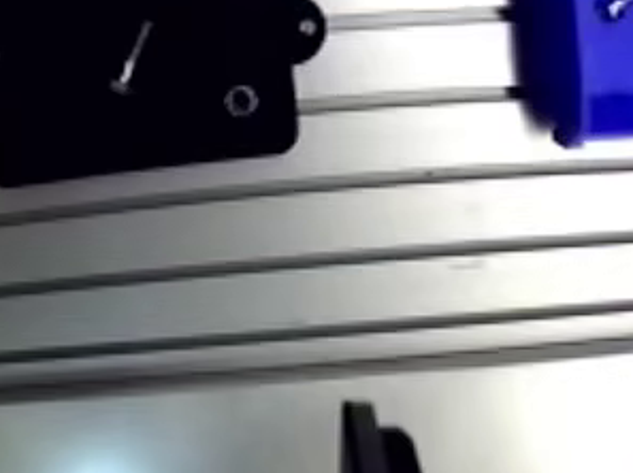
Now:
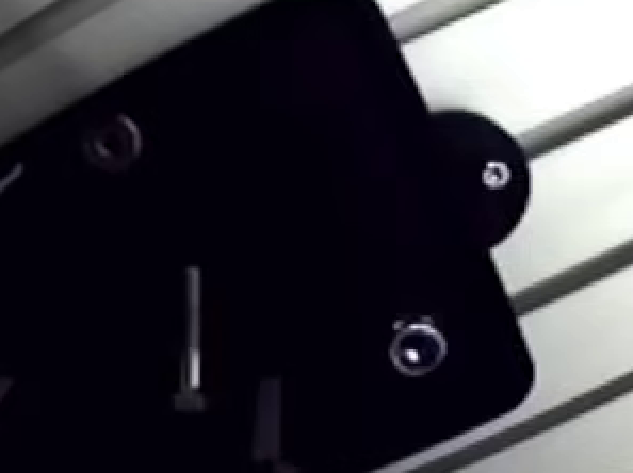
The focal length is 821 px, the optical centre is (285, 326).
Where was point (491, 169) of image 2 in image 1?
[305, 22]
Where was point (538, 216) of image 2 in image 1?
[326, 60]
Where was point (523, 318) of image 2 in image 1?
[303, 115]
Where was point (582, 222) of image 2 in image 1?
[352, 74]
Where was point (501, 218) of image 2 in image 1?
[304, 50]
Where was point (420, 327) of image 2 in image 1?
[245, 88]
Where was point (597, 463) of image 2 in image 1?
[328, 229]
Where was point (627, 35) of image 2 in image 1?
out of view
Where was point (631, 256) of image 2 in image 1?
[377, 106]
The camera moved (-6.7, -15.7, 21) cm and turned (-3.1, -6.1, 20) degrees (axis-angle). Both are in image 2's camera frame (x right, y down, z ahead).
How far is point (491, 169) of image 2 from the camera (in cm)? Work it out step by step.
Match in image 1: (305, 22)
Lens distortion: too large to triangulate
Estimated depth ≈ 23.6 cm
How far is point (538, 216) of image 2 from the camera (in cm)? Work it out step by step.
Match in image 1: (326, 60)
Lens distortion: too large to triangulate
Estimated depth ≈ 25.3 cm
